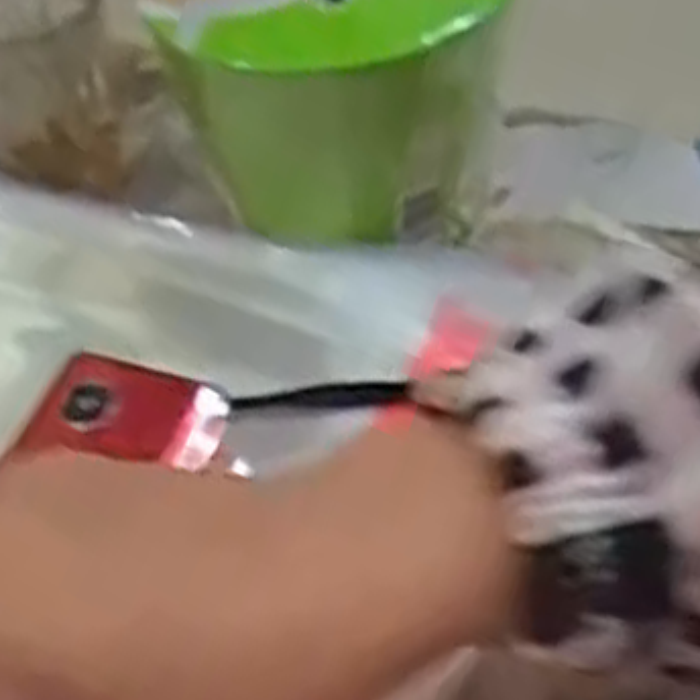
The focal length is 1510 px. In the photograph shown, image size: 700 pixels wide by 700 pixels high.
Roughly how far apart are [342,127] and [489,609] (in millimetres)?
241

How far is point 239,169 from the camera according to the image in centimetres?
53.5

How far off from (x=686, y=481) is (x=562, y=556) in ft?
0.10

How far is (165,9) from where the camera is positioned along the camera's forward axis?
51.2cm

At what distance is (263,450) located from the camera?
1.603 ft

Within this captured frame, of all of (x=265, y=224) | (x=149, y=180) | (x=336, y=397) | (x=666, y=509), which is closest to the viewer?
(x=666, y=509)

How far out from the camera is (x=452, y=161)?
0.52 m

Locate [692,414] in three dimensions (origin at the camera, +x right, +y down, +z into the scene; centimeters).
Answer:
(7.0, 1.3, 31.2)

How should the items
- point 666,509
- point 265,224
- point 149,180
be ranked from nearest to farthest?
1. point 666,509
2. point 265,224
3. point 149,180

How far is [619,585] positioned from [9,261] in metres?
0.31

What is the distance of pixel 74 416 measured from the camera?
46.1 cm

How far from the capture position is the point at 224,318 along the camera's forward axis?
1.721 feet

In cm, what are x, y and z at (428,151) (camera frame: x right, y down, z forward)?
(2.7, -6.8, 51.8)

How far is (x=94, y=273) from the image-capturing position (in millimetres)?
549

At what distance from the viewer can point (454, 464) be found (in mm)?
316

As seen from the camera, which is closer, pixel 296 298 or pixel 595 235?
pixel 296 298

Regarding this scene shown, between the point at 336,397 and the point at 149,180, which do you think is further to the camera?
the point at 149,180

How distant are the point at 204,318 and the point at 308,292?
0.04m

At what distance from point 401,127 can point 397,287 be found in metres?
0.06

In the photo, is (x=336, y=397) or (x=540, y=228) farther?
(x=540, y=228)

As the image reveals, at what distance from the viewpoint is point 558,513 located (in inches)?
12.22

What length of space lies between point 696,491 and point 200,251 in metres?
0.27

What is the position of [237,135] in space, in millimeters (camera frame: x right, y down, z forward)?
(-39, -75, 523)
